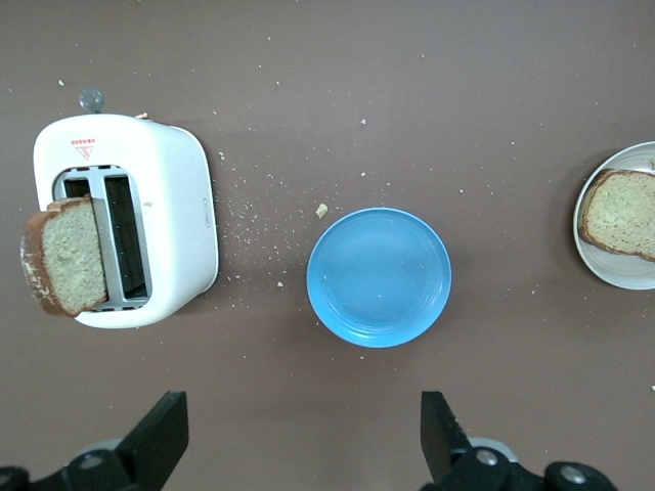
approach-axis distance from the gripper tips to the toaster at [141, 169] (cm) ... 23.4
fingertip-to-top bread slice at [59, 246] lateral offset (cm; positive means right) ... -23.2
in-plane offset from the tool axis to the blue plate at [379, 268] (cm; use signs: + is right and down) ... 7.7, -0.2
Up/down to aim the fingers at the top bread slice at [59, 246] (camera frame) ... up
the blue plate along-axis offset from the fingertips (cm) ... 39.5
the top bread slice at [59, 246] distance along gripper axis (cm) ... 19.1
